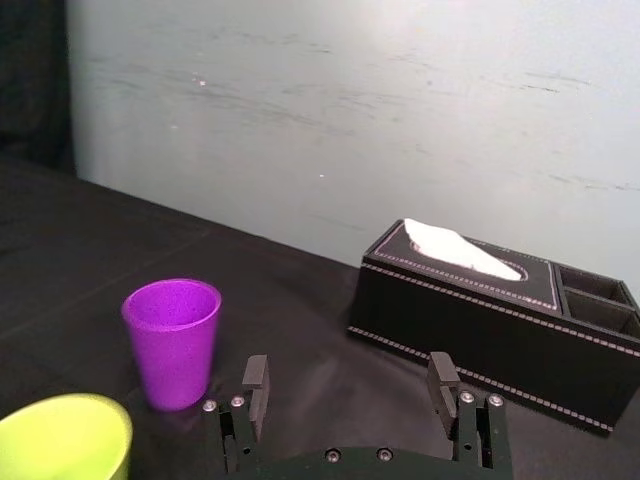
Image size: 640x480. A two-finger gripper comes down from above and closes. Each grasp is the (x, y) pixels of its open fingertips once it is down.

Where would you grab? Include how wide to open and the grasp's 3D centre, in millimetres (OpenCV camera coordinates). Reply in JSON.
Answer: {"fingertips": [[109, 341], [234, 330]], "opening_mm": 87, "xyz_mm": [-110, 66, 289]}

